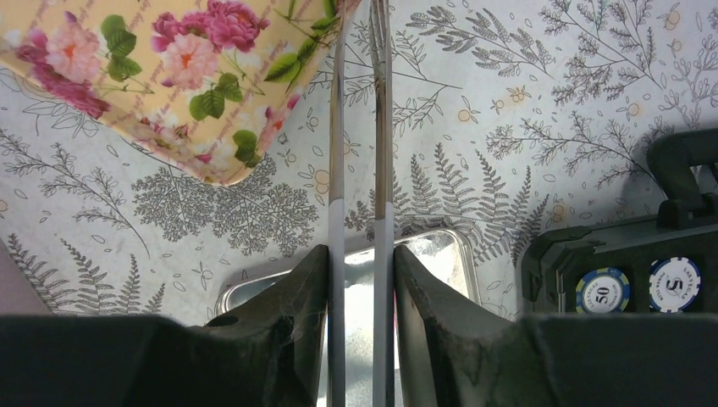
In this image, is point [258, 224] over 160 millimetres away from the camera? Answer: Yes
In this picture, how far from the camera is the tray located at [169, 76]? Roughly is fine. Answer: Around 225 millimetres
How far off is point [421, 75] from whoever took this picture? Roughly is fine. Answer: Around 249 millimetres
